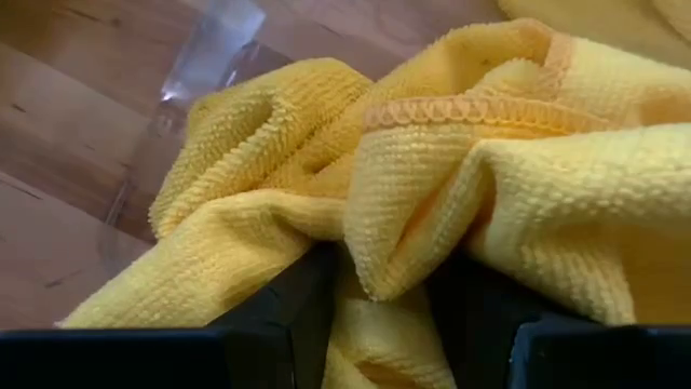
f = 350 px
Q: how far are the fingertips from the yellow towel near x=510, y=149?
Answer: Approximately 5.4 centimetres.
